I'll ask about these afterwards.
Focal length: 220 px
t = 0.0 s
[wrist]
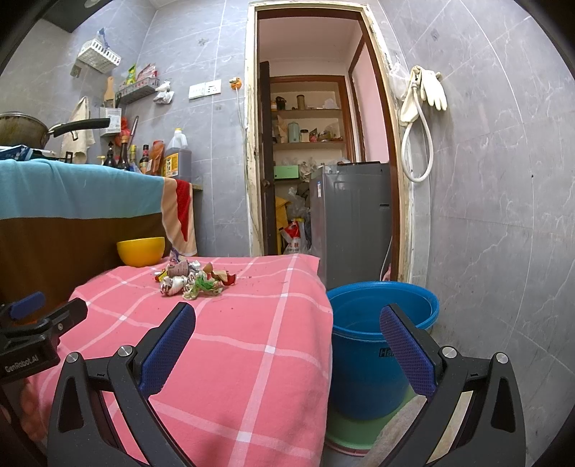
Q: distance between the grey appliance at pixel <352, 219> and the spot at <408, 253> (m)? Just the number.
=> 0.442
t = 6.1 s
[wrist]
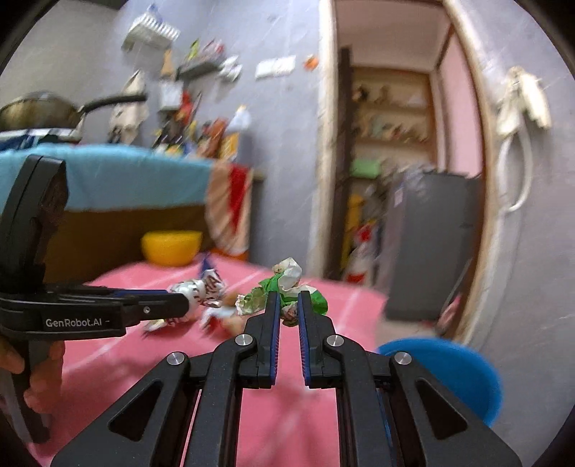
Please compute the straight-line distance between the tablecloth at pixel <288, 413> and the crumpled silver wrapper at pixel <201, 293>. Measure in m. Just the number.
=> 0.124
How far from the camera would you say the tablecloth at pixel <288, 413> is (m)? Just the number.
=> 0.141
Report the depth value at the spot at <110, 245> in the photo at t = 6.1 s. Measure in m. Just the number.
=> 0.347
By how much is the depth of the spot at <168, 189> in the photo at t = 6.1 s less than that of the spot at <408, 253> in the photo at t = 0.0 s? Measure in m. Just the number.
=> 0.503
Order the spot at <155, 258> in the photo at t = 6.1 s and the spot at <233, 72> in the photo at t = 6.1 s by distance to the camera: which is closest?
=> spot at <155, 258> in the photo at t = 6.1 s
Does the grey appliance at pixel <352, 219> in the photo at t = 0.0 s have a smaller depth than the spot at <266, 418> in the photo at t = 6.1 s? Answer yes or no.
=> no
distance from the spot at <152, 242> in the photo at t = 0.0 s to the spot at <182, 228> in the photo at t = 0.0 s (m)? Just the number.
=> 0.295
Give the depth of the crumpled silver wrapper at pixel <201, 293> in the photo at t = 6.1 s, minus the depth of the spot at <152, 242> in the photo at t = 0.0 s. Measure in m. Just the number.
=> -0.303
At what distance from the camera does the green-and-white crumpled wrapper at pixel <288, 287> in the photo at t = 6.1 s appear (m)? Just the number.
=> 0.131
